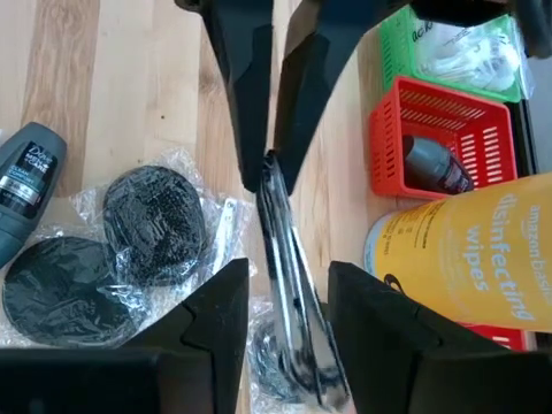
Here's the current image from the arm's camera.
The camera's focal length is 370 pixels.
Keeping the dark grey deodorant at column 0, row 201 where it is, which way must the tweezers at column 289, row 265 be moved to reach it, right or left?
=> left
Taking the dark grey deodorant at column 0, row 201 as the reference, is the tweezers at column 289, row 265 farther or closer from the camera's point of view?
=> closer
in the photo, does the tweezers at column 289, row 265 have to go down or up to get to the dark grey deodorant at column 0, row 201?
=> up
